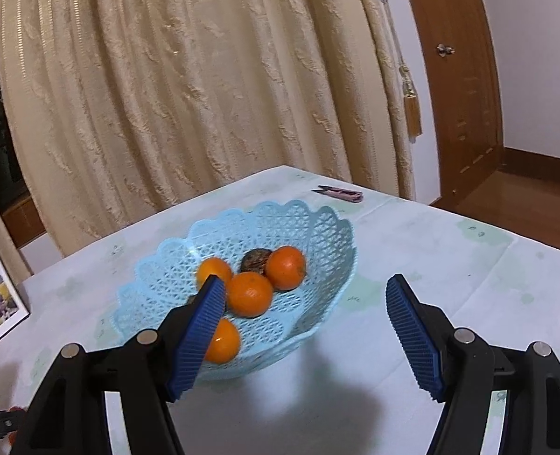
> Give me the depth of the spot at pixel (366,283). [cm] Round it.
Estimated at 24 centimeters.
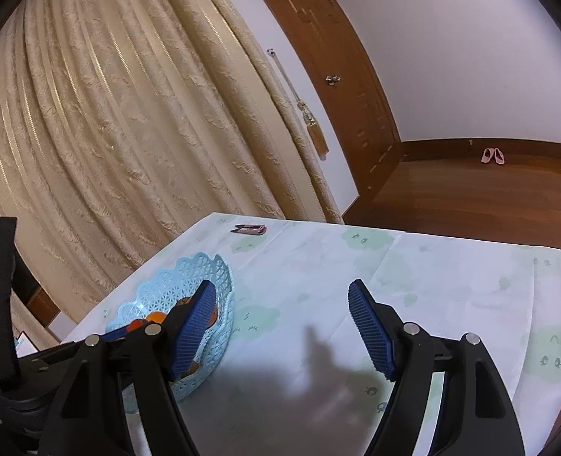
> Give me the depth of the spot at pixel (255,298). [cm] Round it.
Estimated at 24 centimeters.
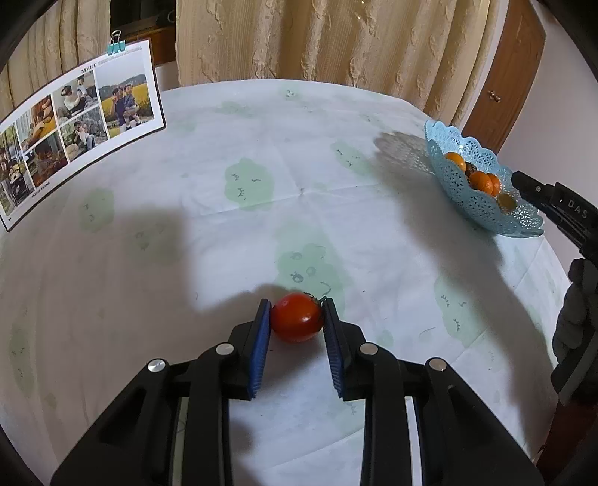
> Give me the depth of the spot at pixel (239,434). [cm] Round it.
Estimated at 9 centimeters.
